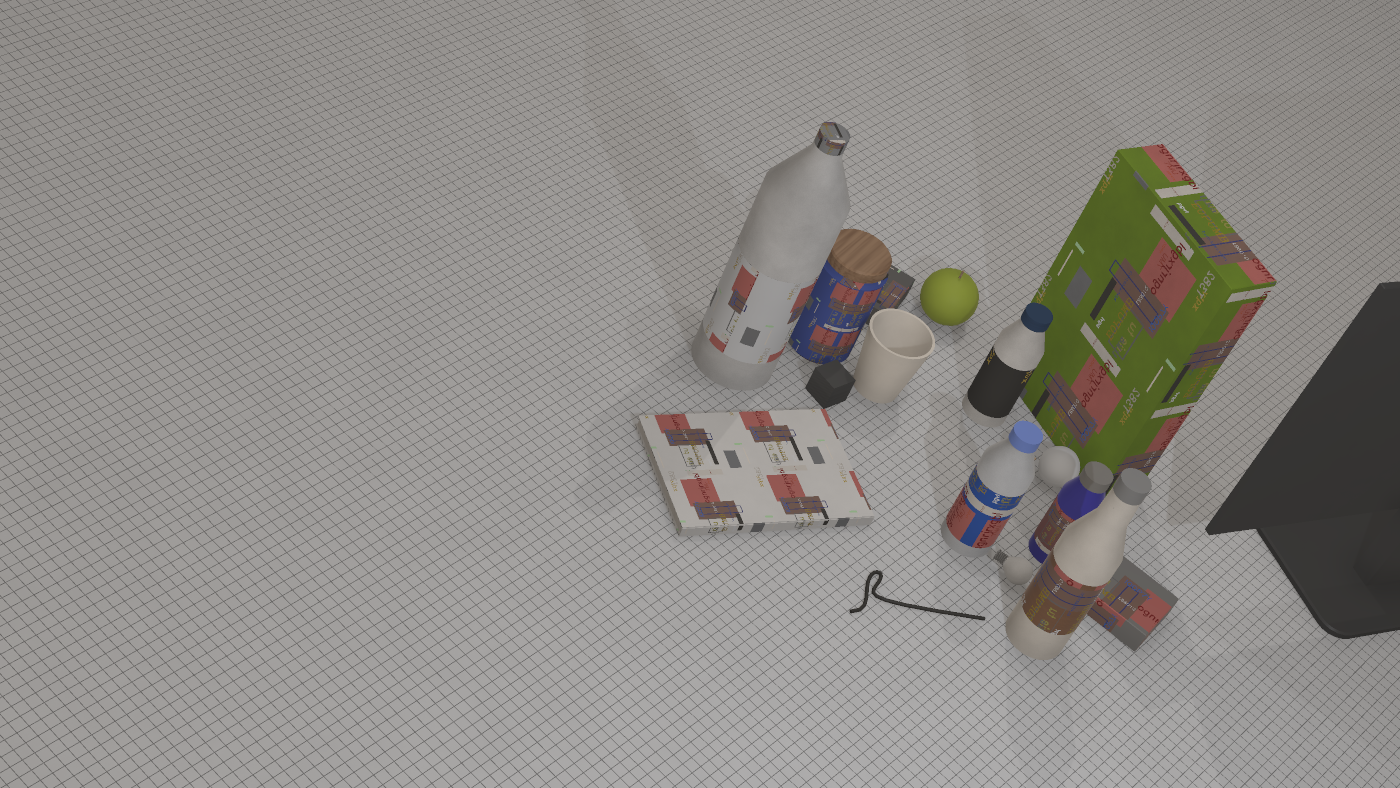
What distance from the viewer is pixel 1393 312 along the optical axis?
2.064 meters

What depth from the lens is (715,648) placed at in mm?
2105

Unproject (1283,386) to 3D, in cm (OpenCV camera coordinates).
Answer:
(66.3, -0.9, 263.2)

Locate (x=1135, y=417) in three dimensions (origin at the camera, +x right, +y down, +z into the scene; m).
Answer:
(0.438, 0.024, 2.329)

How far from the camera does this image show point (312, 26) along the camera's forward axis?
2539mm

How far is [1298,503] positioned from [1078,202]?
1.962 ft

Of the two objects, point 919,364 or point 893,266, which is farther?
point 893,266

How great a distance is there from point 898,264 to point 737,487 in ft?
1.465

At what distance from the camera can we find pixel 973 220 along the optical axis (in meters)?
2.667

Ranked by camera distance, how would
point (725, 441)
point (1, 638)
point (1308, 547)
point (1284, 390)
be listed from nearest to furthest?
point (1, 638) → point (725, 441) → point (1308, 547) → point (1284, 390)

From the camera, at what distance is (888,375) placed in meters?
2.364

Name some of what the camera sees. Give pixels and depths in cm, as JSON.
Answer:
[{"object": "jar", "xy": [842, 297], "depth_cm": 234.1}, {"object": "cup", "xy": [891, 354], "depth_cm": 234.1}]

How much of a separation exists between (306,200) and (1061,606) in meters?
0.855

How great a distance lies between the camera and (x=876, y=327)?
2390 millimetres

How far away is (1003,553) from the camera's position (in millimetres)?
2280

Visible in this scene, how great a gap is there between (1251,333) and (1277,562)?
1.185 feet

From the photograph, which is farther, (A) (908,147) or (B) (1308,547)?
(A) (908,147)

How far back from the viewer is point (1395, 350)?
211.9 cm
